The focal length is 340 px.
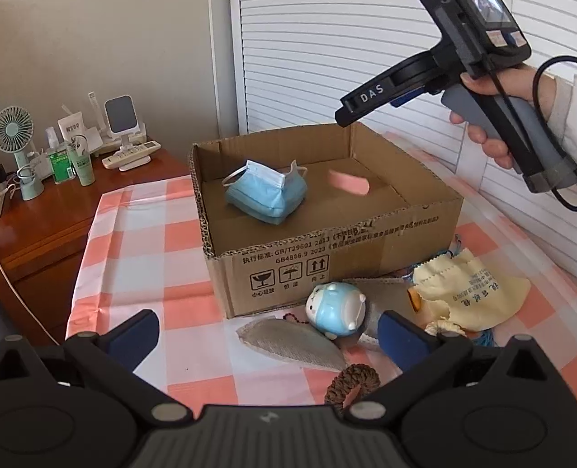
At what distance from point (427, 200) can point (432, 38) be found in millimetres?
330

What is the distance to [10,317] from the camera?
466 millimetres

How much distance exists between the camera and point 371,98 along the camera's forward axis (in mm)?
228

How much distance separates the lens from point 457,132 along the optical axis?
518 millimetres

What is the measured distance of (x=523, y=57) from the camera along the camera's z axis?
167 millimetres

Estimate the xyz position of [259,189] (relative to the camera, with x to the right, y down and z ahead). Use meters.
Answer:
(-0.031, -0.048, 0.366)

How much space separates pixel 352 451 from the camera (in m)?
0.046

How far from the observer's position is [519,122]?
18.7 centimetres

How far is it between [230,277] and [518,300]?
0.282 meters

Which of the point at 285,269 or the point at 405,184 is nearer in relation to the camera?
the point at 285,269

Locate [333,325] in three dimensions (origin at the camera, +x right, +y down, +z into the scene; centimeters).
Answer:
(3.5, 7.1, 25.2)

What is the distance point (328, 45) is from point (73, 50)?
0.639 metres

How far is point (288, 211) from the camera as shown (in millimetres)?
359

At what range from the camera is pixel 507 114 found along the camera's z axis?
0.627ft

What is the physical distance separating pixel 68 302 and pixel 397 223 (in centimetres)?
59.6

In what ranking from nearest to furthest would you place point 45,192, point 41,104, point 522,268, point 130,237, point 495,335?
point 495,335
point 522,268
point 130,237
point 45,192
point 41,104

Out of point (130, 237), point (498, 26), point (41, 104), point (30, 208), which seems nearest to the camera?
point (498, 26)

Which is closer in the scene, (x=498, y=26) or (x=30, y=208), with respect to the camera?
(x=498, y=26)

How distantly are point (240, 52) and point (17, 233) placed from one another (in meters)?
0.779

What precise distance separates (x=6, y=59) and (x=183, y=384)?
865 mm

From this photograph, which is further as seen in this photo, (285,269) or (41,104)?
(41,104)

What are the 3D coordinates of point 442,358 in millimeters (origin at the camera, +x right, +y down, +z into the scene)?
(42, 33, 80)

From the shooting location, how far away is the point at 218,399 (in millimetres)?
230
